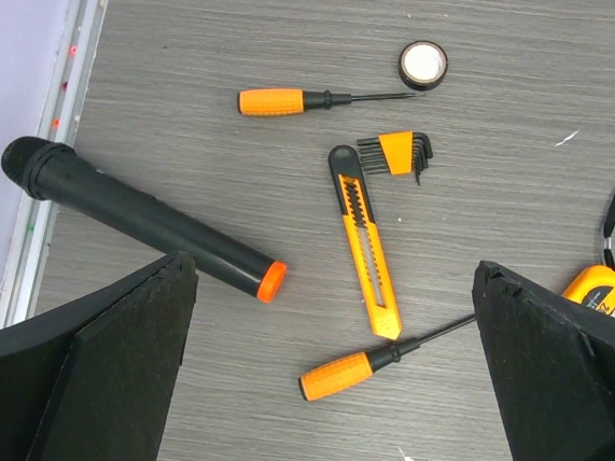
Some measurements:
Question: If you swept your gaze across the photo from one side edge to the other, which edge, left or right, should you start from to reach the black torch at (x=140, y=220) as early as possible?
Answer: Left.

Question: An arrow drawn on the photo from the tape measure at (x=598, y=289) to the black torch at (x=140, y=220) points which way horizontally, left or right?
Answer: Left.

Question: Turned a quarter turn counterclockwise, would the tape measure at (x=598, y=289) sit above the utility knife at (x=366, y=243) in the picture?
Answer: Yes.

